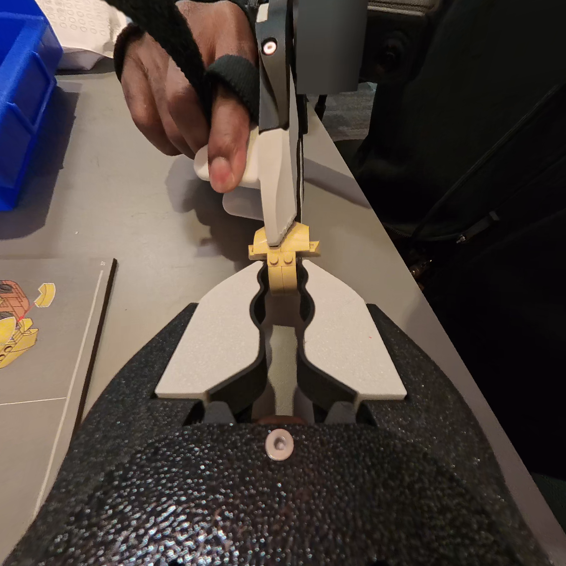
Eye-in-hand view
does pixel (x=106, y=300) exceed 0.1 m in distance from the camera yes
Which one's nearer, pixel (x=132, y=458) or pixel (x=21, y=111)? pixel (x=132, y=458)
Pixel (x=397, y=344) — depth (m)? around 0.077 m
